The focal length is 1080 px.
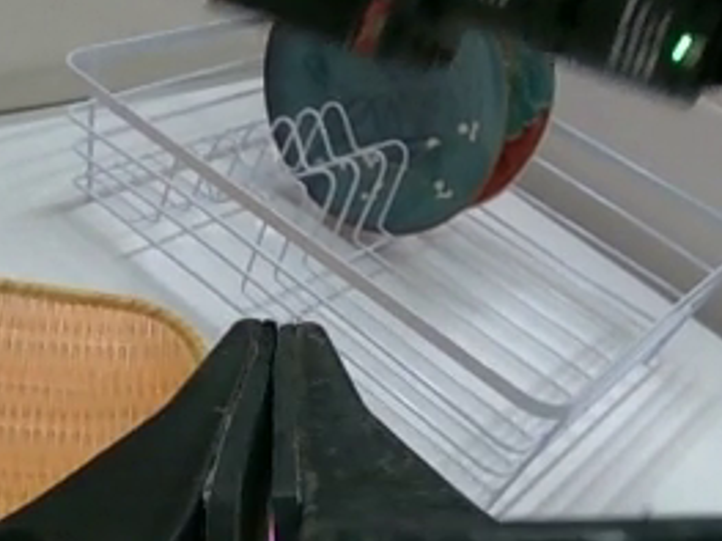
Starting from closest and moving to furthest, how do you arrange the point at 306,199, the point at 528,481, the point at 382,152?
the point at 528,481 → the point at 382,152 → the point at 306,199

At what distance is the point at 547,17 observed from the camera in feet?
1.252

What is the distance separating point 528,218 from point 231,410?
849 millimetres

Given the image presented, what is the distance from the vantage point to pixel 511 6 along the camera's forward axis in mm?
385

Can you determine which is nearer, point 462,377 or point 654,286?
point 462,377

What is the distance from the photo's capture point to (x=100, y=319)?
0.644 m

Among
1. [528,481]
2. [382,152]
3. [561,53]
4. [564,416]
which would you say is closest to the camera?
[561,53]

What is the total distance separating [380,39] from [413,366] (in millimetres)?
365

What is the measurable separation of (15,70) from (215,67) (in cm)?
20.9

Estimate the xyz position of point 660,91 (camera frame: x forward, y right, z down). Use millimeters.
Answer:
(378, 105, -63)

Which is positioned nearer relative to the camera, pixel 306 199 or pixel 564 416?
pixel 564 416

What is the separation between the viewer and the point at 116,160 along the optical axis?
0.822 metres

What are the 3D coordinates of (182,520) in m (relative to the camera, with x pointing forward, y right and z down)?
(0.079, -0.013, 0.018)

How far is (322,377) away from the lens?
0.388ft

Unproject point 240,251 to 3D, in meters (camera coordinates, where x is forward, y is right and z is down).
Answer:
(0.774, -0.088, -0.015)

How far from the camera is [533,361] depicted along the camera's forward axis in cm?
77.4

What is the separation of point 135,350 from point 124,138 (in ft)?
0.878

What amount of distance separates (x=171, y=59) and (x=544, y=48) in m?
0.631

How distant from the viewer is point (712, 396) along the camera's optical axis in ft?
2.648

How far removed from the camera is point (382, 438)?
0.101 m

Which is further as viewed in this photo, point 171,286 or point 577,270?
point 577,270

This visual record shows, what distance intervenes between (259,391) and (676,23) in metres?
0.295

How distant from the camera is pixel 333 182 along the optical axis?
2.690 ft
